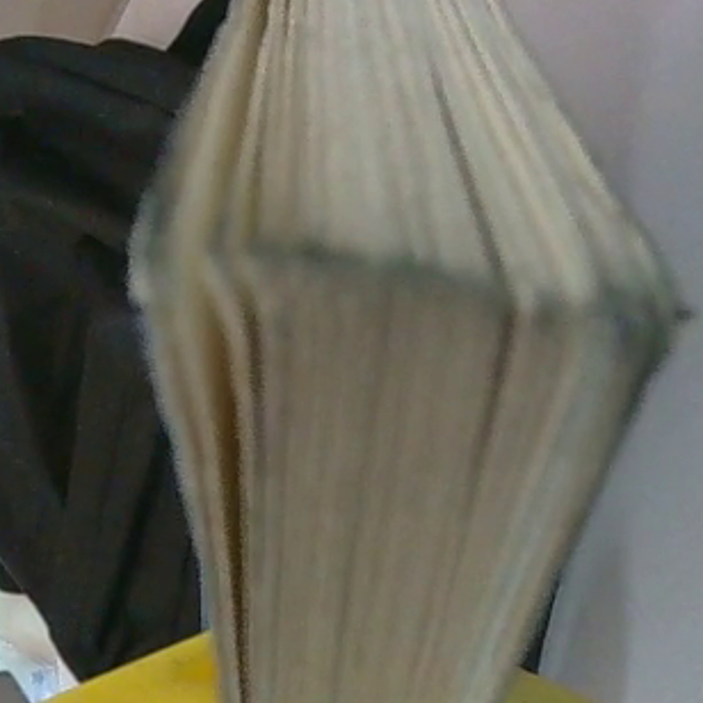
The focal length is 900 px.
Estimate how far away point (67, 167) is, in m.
0.40
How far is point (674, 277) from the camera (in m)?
0.25
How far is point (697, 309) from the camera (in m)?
0.25
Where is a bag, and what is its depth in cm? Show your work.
Location: (51, 462)
Edges: (54, 643), (87, 44)
Apparent size = sqrt((87 - 54)^2 + (643 - 44)^2) = 600 px
Real size ≈ 28.3 cm
Distance = focal length * real size / apparent size = 900 * 28.3 / 600 = 42.5 cm
